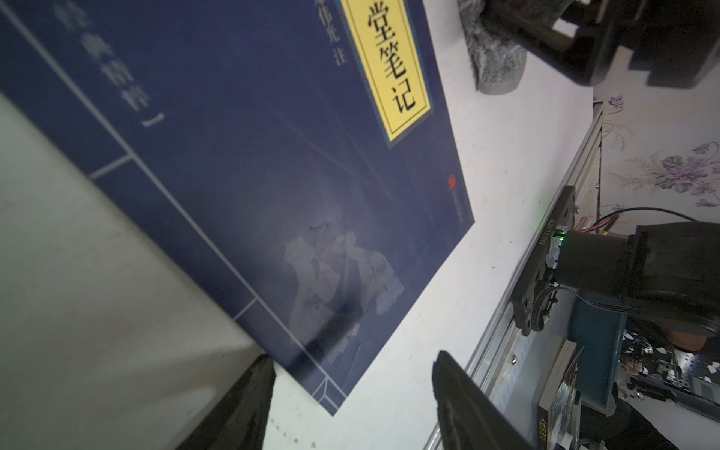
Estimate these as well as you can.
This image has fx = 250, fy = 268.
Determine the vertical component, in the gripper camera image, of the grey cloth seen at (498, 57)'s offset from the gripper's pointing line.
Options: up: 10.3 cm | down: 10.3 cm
up: 10.3 cm

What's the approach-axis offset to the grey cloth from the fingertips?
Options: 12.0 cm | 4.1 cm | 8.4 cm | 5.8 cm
12.0 cm

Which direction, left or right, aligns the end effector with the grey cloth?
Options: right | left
right

